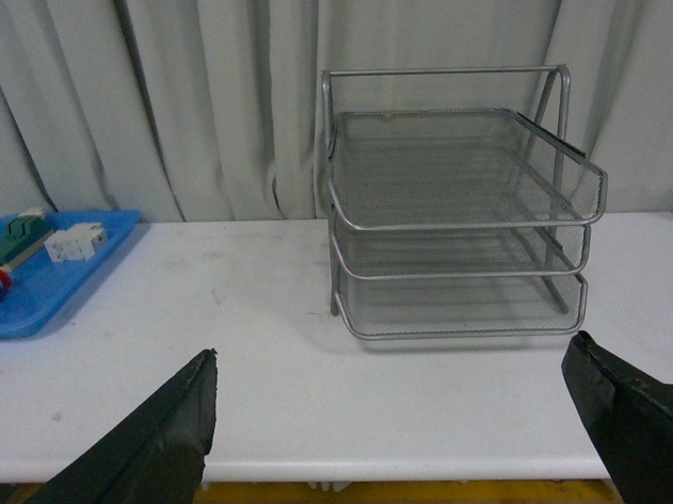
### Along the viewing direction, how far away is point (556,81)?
562 mm

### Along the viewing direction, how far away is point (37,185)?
692 mm

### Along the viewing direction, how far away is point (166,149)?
653 mm

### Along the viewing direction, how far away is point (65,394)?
437 mm

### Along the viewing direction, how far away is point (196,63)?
604 mm

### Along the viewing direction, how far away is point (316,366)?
457 mm

